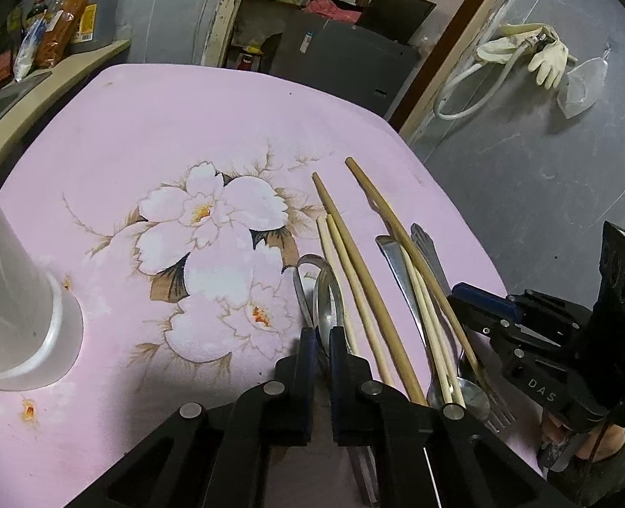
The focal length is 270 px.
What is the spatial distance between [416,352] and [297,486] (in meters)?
0.11

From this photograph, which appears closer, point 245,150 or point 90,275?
point 90,275

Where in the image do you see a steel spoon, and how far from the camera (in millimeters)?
(329, 298), 148 millimeters

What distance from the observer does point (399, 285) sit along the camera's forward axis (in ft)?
0.60

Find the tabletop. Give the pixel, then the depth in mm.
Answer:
(152, 117), 195 mm

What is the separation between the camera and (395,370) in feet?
0.46

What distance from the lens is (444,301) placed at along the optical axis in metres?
0.17

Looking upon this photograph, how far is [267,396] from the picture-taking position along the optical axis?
72 mm

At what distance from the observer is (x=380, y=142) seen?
1.028ft

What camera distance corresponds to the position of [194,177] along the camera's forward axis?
170 millimetres

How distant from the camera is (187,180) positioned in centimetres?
16.7

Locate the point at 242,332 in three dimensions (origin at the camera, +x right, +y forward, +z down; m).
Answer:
(-0.034, 0.122, 0.038)

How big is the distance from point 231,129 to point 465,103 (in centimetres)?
90.3

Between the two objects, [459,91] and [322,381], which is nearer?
[322,381]

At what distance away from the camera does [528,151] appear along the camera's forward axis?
0.56 metres

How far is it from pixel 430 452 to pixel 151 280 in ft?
0.47

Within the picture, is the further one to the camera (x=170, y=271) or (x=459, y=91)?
(x=459, y=91)

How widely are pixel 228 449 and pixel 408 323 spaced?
142 millimetres

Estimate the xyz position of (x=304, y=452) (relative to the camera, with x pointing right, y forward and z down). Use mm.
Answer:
(-4, 97, 90)
